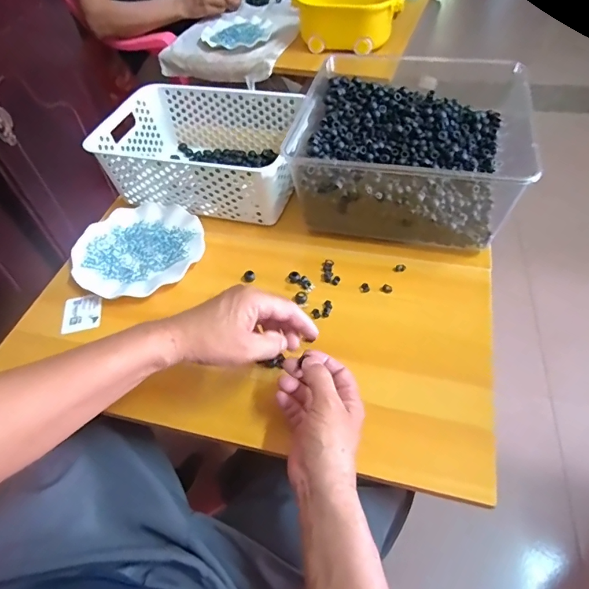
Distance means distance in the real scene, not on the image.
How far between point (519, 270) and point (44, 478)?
3.539ft

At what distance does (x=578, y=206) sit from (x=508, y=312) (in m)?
0.643

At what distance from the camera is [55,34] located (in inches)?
35.73

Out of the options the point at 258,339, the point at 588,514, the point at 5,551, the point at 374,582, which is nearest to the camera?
the point at 374,582

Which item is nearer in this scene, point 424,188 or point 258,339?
point 258,339

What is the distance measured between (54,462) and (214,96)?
0.591m

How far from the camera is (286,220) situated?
2.150 feet

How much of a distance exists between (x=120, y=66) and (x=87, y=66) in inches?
4.48

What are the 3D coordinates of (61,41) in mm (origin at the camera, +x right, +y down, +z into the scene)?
(-508, -551, 926)

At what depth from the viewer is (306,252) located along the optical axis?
60.8 centimetres

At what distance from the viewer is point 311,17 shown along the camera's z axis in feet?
3.248

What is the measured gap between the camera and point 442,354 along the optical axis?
1.643 ft

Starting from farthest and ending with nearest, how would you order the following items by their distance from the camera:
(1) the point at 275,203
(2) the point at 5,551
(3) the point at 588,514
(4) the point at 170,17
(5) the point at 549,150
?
(5) the point at 549,150 > (4) the point at 170,17 > (3) the point at 588,514 > (1) the point at 275,203 > (2) the point at 5,551

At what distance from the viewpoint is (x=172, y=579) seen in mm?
420

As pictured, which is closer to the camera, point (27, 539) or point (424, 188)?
point (27, 539)

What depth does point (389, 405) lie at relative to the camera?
46.5 centimetres

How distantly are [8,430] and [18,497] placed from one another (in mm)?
229

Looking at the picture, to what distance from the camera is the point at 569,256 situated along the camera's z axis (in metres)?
1.307

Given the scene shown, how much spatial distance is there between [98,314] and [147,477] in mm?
222

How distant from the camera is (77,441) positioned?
518mm

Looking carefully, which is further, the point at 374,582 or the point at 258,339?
the point at 258,339

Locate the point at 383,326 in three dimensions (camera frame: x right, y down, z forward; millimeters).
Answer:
(112, 40, 533)

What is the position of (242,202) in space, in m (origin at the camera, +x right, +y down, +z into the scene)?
(-0.077, -0.135, 0.623)
